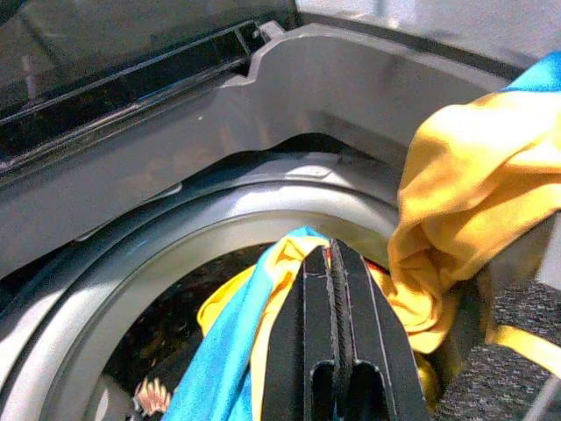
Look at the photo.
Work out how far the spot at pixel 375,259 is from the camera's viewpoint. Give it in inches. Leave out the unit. 14.5
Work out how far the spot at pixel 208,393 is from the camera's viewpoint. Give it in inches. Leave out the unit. 10.5
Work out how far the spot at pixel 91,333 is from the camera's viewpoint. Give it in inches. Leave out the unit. 13.5
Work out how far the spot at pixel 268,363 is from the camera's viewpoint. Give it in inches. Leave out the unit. 2.7
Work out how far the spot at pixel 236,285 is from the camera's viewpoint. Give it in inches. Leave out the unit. 15.9
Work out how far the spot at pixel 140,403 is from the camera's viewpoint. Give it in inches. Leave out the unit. 15.3
